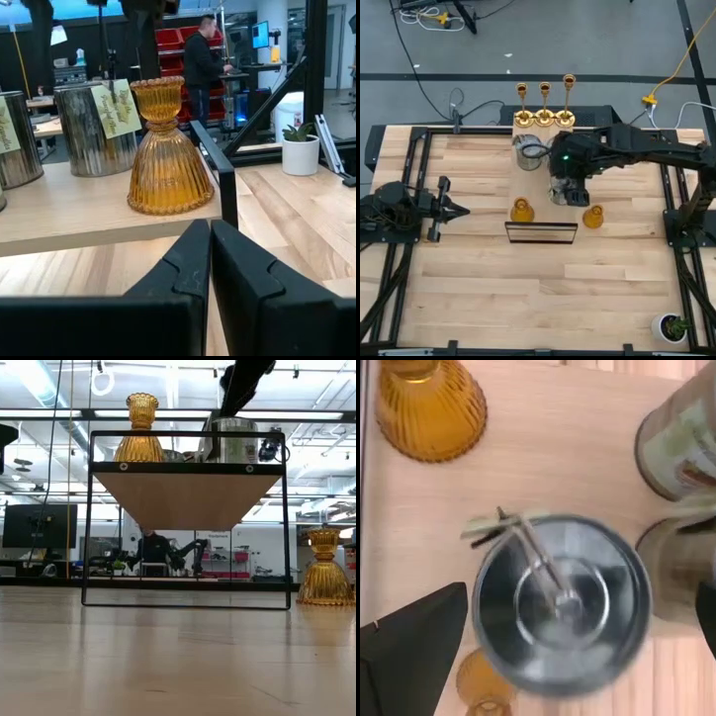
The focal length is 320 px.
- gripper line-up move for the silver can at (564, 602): 6mm left and 15mm down
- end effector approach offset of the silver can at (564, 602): 20mm
